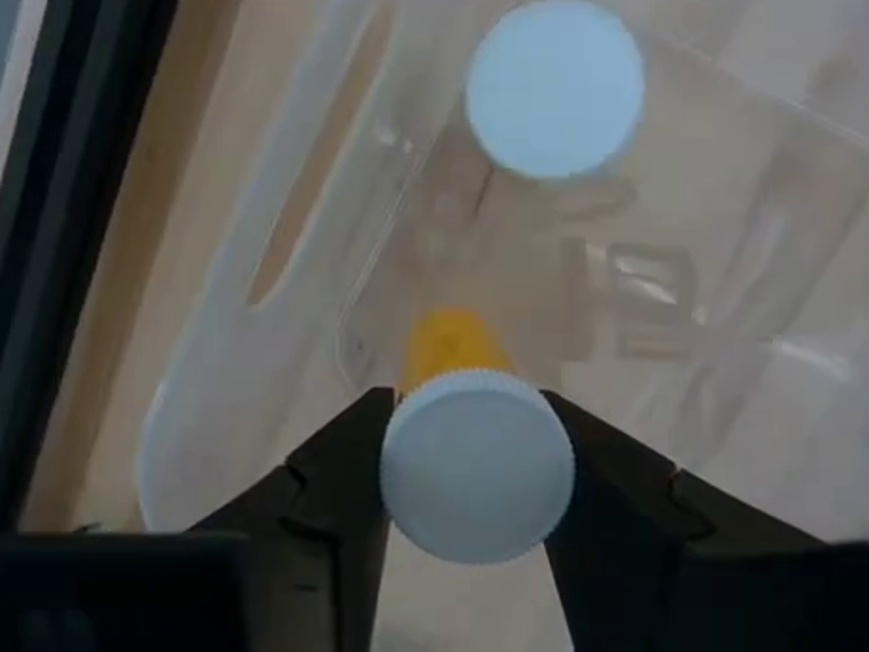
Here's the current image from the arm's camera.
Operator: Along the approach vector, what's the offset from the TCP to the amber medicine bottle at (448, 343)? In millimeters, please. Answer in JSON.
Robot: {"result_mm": 19}
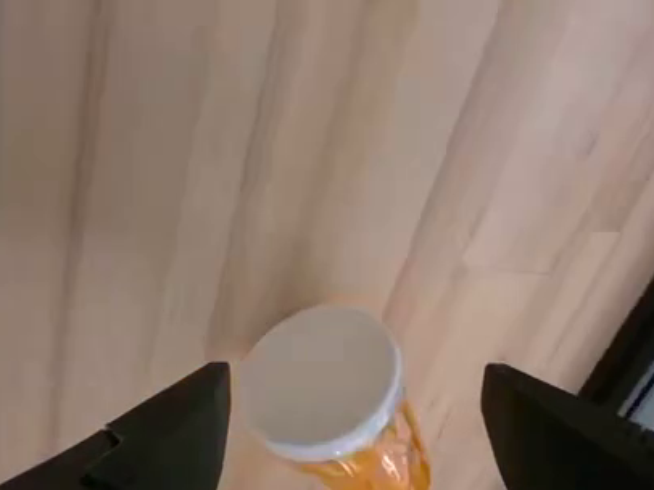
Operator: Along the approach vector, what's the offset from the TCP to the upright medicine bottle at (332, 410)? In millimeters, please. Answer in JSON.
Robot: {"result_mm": 9}
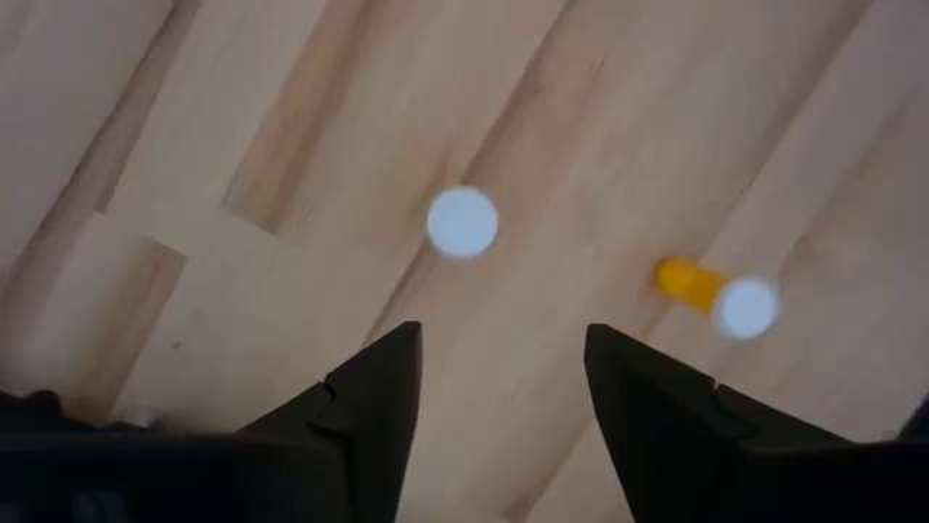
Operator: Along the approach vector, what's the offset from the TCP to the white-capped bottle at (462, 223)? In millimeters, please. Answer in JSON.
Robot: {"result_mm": 81}
